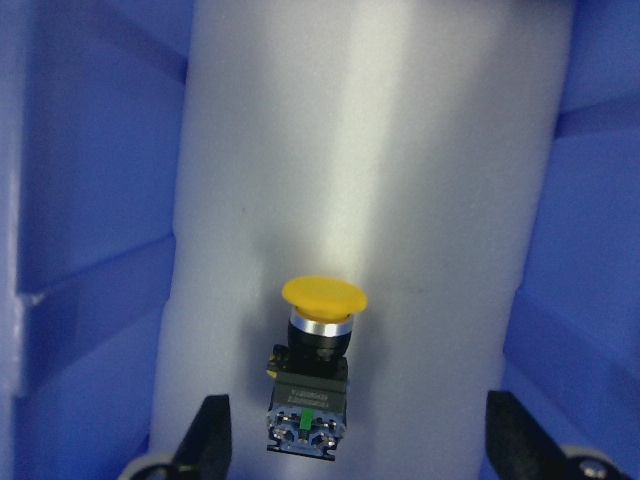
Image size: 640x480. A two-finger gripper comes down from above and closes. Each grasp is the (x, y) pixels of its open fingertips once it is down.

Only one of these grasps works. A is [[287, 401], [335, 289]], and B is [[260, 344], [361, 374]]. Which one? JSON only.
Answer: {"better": "B", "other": "too_narrow"}

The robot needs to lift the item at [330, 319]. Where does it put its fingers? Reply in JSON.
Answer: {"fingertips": [[252, 341], [371, 365]]}

